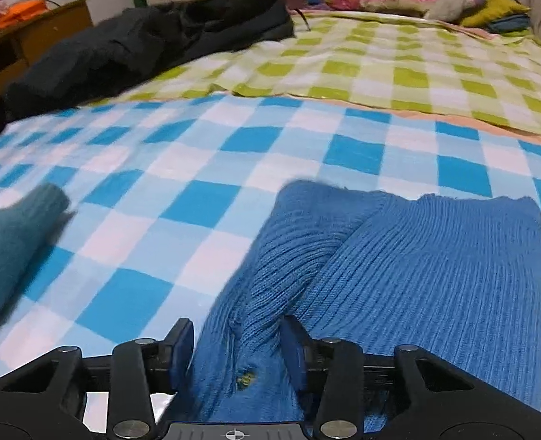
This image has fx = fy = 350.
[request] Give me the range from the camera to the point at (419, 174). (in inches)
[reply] roughly 12.3 inches
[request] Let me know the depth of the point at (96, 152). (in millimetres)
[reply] roughly 411 millimetres
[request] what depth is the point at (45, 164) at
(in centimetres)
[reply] roughly 41.8 centimetres
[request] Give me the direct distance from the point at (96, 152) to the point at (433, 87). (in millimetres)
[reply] roughly 479 millimetres
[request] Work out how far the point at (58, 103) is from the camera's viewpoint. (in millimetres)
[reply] roughly 597 millimetres
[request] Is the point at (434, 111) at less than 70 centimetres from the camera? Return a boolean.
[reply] true
